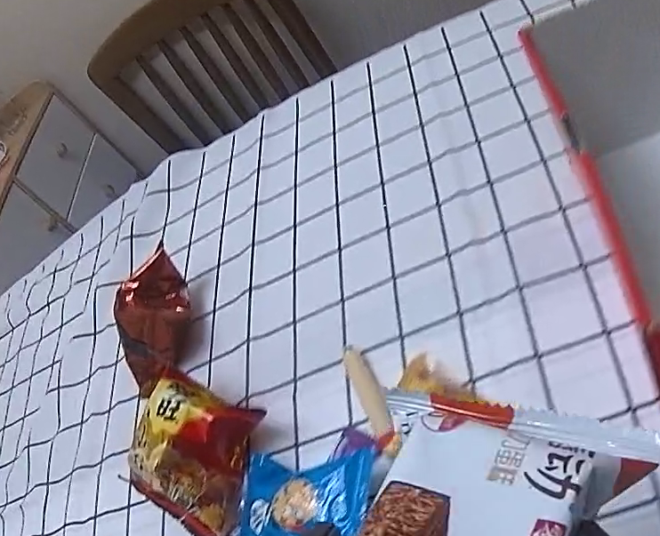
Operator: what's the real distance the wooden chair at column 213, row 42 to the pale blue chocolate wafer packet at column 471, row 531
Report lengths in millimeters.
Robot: 1242
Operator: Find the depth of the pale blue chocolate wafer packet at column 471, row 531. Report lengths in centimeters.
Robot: 12.4
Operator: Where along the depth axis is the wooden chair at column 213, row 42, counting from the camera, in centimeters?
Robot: 123.2
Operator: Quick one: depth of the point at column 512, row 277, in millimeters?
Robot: 371
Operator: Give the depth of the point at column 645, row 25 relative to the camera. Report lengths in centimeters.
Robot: 32.3
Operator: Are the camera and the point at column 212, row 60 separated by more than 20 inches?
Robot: yes
